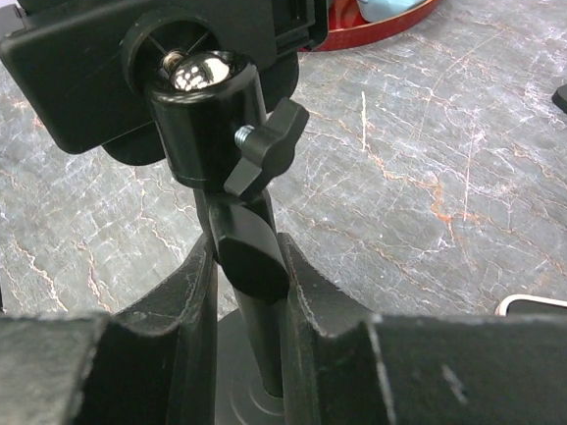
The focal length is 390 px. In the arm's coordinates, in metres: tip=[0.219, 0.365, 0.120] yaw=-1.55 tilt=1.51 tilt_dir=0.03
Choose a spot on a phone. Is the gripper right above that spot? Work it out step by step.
Phone: at (516, 304)
Where the gripper would land: (251, 243)
Gap right in the picture ≈ 0.136 m
Gap up in the picture ≈ 0.003 m
Picture right, in the arm's axes = (cos(yaw), sin(yaw)) = (cos(-1.55), sin(-1.55)) = (0.021, -1.000)
Picture up, in the arm's axes = (-sin(yaw), cos(yaw)) = (1.000, 0.021)
Move = gap right × picture right + gap up × picture up = 0.136 × (0.021, -1.000) + 0.003 × (1.000, 0.021) = (0.006, -0.136) m
New position = tip + move = (0.219, 0.365) + (0.006, -0.136) = (0.225, 0.229) m
Length of the move = √(0.006² + (-0.136)²) = 0.136 m
Lined up (within 0.02 m)? 0.136 ≥ 0.02, so no
